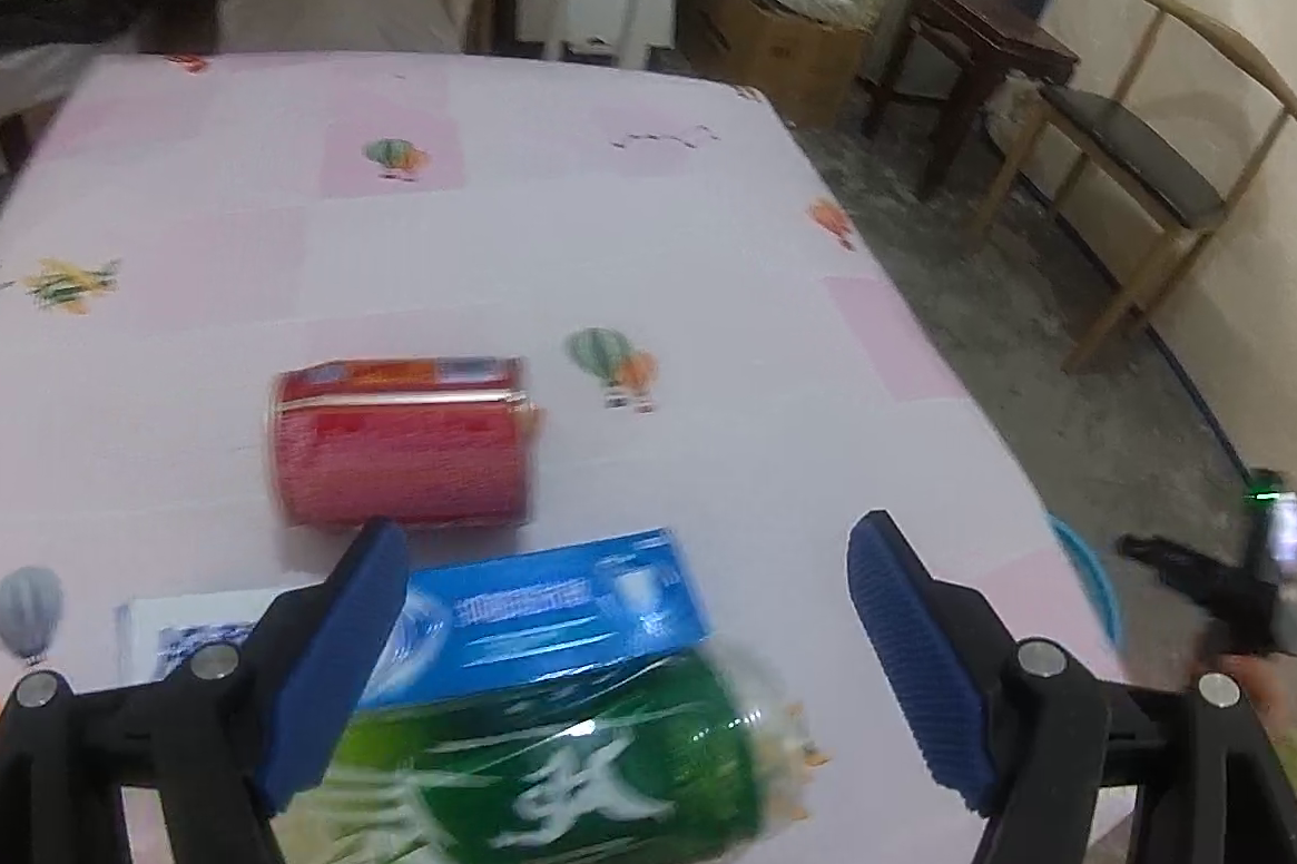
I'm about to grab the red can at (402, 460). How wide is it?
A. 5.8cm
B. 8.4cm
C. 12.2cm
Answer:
A
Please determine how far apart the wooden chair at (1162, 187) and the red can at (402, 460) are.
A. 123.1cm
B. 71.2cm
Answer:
A
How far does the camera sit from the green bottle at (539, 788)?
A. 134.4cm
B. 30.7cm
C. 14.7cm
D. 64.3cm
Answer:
C
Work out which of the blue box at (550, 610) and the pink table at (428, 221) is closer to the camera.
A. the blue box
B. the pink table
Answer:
A
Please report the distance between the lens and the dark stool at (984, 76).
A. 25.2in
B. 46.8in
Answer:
B
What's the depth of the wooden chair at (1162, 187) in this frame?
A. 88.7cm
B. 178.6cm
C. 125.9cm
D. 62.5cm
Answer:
A
